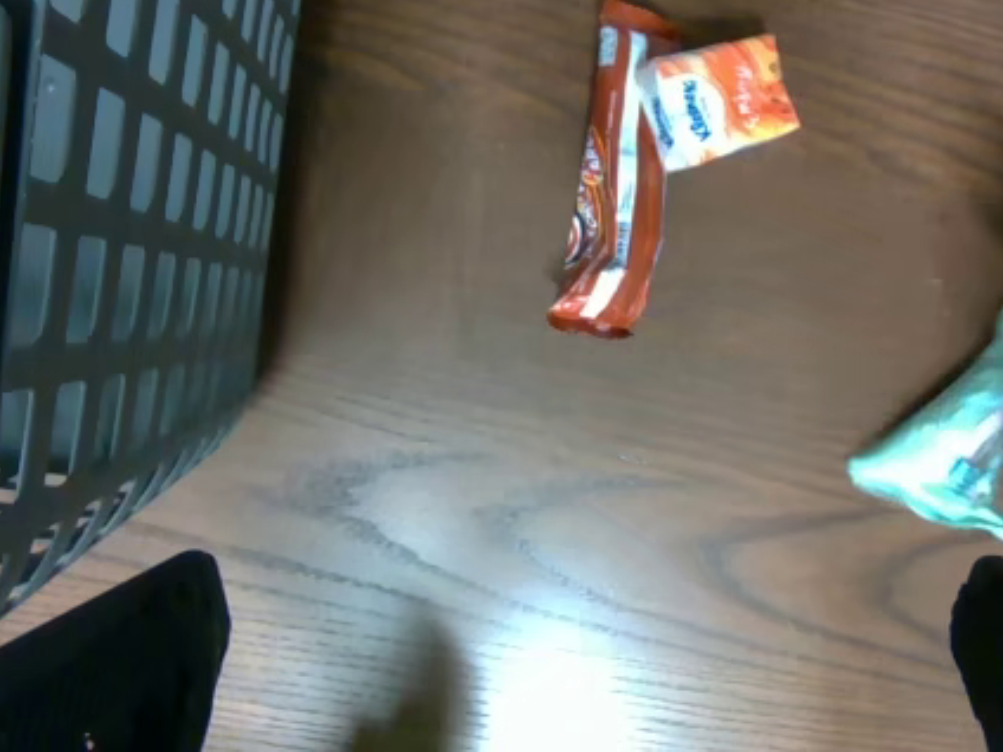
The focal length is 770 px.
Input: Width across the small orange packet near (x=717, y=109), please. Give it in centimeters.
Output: 5.0 cm
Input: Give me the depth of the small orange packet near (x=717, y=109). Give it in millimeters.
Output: 364 mm
